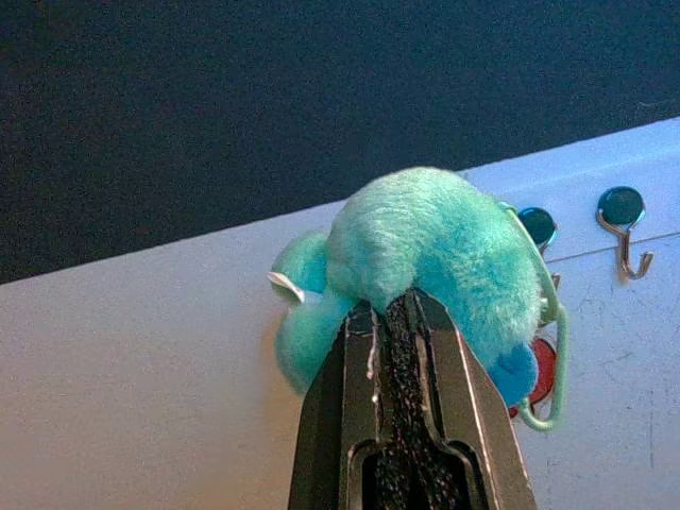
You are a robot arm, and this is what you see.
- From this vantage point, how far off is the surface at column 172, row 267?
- Around 23.8 centimetres.
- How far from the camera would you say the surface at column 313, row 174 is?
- Close to 23.1 centimetres.
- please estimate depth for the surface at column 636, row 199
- Depth: 20.8 centimetres.
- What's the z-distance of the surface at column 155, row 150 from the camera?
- The depth is 23.8 centimetres.
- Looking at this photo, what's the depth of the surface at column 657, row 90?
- About 20.9 centimetres from the camera.
